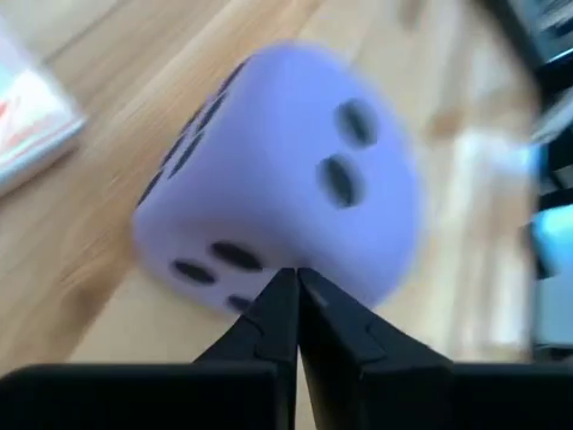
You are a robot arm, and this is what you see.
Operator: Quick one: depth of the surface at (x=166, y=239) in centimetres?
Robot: 12.3
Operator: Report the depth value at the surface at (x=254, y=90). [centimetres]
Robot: 10.8
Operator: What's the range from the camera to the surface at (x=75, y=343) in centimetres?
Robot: 12.9
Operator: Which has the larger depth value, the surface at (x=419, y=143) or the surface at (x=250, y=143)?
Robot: surface at (x=419, y=143)
